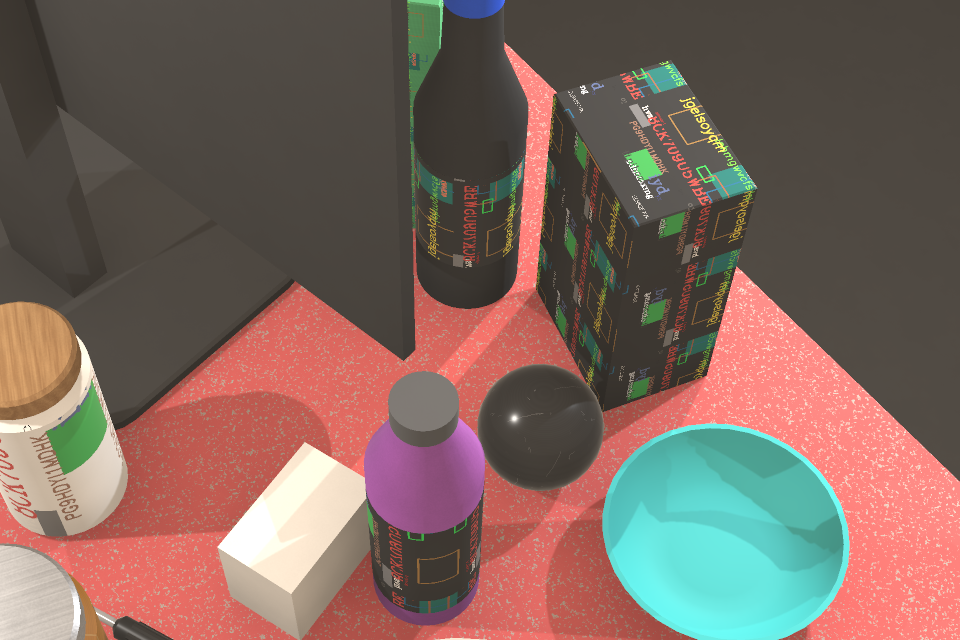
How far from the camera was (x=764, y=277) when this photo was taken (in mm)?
2018

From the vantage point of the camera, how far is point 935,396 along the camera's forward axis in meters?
1.913

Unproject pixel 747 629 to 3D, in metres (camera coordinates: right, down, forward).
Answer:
(0.133, 0.154, 0.738)

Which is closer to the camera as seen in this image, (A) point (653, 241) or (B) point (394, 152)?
(B) point (394, 152)

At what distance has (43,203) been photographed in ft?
2.561

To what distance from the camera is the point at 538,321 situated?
0.860 metres

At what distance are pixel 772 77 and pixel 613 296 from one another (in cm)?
157.6

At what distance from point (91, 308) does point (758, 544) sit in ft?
1.293

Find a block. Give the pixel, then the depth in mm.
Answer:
[298, 541], 713 mm

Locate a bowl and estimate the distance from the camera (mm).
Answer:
(725, 533), 779 mm

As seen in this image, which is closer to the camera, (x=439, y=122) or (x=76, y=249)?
(x=439, y=122)

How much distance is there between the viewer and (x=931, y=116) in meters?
2.197

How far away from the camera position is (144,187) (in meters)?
0.898

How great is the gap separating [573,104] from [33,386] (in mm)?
290

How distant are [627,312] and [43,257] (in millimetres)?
335

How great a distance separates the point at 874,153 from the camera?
215.2cm

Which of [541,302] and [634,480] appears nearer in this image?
[634,480]

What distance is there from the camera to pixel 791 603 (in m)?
0.749

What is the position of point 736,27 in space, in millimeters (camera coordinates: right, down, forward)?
(398, -453, 2296)
